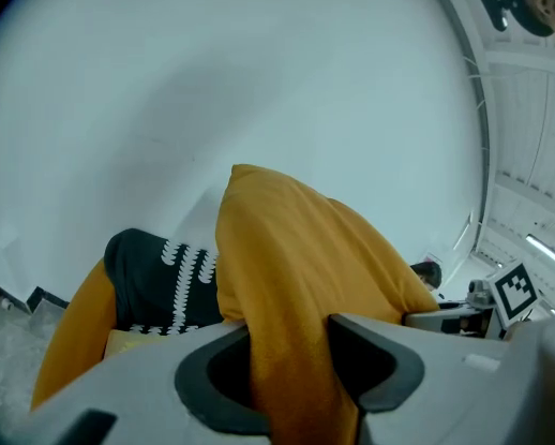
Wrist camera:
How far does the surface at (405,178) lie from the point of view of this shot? about 73.9 centimeters
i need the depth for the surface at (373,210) about 75.4 centimeters
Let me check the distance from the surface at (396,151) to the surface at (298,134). about 54.2 centimeters
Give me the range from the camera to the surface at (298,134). about 50.5 centimeters
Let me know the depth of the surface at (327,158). about 56.9 centimeters
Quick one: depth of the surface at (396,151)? about 65.1 centimeters
